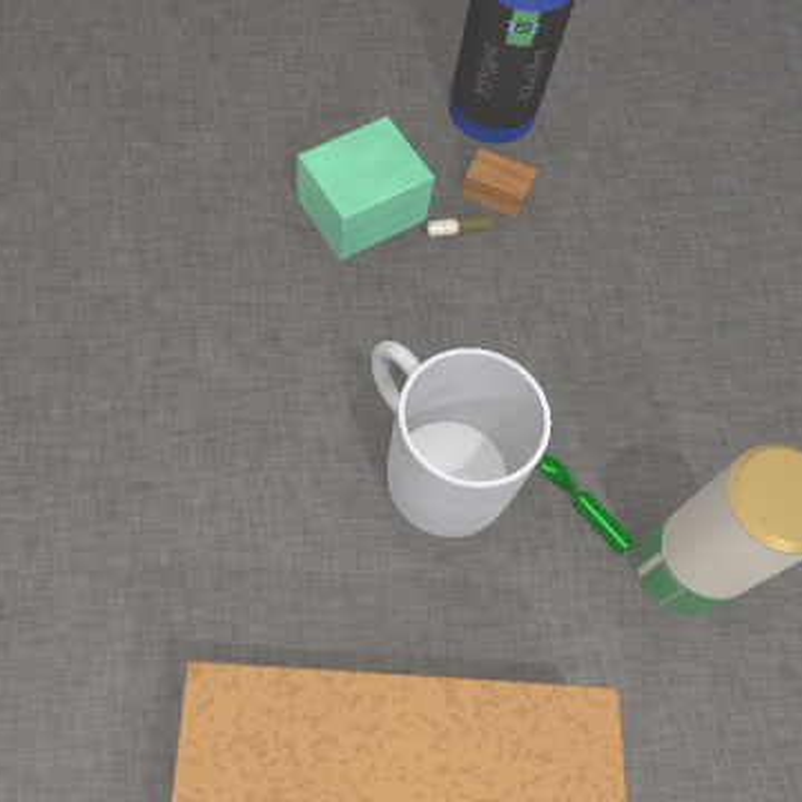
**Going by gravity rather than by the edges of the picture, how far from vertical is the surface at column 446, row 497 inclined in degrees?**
0°

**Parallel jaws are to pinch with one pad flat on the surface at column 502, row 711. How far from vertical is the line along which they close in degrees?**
0°

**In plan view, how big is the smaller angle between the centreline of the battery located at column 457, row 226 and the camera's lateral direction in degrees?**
11°

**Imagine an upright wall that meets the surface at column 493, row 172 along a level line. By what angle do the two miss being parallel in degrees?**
89°

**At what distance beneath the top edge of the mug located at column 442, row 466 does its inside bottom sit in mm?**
86 mm

